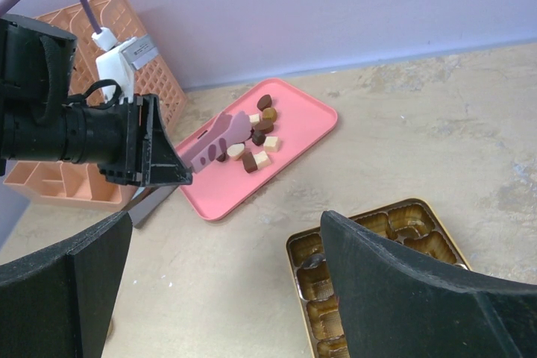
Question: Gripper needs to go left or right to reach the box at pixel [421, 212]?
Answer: right

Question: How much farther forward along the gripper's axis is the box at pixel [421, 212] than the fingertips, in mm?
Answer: 137 millimeters

